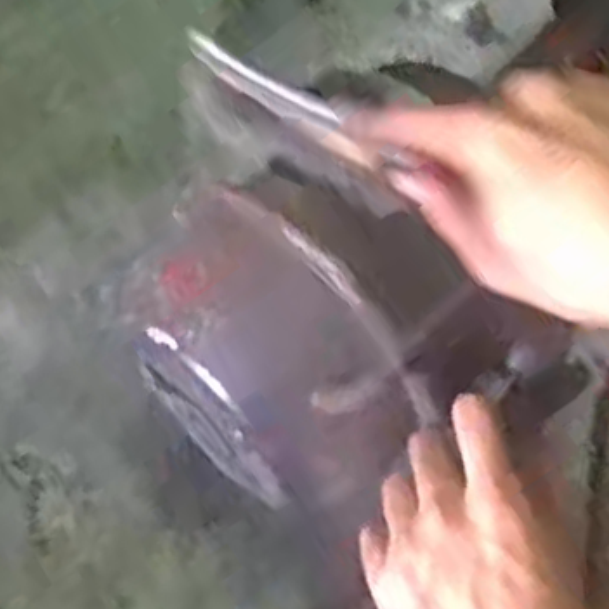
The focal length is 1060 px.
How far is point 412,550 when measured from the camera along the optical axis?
1.505 feet

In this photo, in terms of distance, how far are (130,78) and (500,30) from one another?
10.31 inches

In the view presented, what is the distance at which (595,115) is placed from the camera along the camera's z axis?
39.2 cm

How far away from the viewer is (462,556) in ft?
1.478

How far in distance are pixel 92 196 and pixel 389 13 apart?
0.837 ft

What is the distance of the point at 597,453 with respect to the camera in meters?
0.650

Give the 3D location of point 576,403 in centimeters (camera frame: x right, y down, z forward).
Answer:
(16.2, 5.9, 65.5)

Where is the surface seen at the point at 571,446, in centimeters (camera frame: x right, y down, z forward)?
(15.9, 8.5, 65.5)

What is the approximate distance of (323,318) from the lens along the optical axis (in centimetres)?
47.9

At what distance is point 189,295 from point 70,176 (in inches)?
9.62

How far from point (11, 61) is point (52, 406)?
26.1 centimetres

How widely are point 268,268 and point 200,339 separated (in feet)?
0.148

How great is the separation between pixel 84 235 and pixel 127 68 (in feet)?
0.433

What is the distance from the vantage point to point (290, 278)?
1.590 feet

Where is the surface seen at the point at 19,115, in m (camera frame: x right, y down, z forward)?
(-0.197, -0.131, 0.716)

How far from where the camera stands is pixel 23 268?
66.7 centimetres

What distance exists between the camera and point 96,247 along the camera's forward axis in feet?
2.212

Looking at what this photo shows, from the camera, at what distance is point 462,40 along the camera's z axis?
2.481ft
